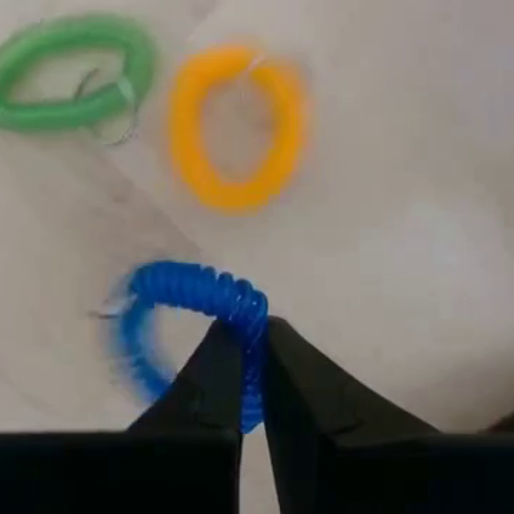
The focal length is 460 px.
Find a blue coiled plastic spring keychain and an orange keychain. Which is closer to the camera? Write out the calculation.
Blue coiled plastic spring keychain: pixel (176, 284), depth ≈ 10.5 cm
Orange keychain: pixel (223, 63), depth ≈ 15.3 cm
Comparison: 10.5 < 15.3
Closer to the camera: blue coiled plastic spring keychain
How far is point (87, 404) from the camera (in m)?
0.200
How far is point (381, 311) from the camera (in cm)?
18.2
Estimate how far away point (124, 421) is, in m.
0.202
